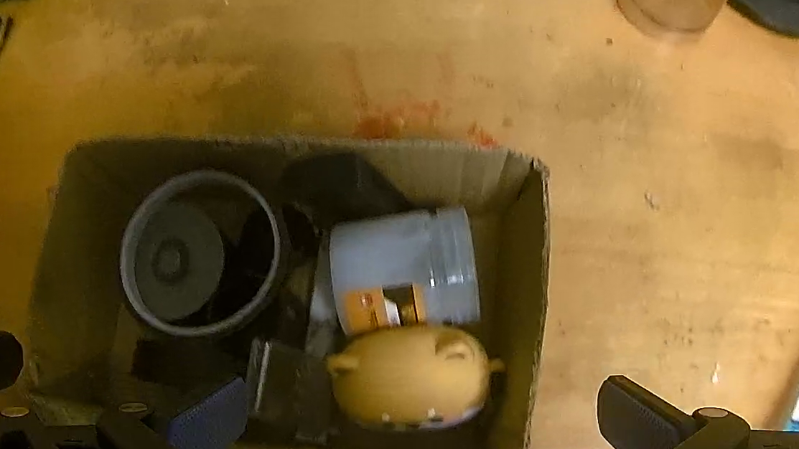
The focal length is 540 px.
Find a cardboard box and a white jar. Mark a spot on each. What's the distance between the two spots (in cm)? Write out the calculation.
Cardboard box: pixel (78, 316), depth ≈ 24.0 cm
White jar: pixel (397, 267), depth ≈ 22.8 cm
Offset across the image ≈ 17.3 cm
Depth offset = 24.0 - 22.8 = 1.2 cm
Straight-line distance = sqrt(offset across the image^2 + depth offset^2) = sqrt(17.3^2 + 1.2^2) = 17.3 cm
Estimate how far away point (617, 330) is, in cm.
27.4
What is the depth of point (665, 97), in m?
0.32
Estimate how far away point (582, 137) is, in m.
0.31
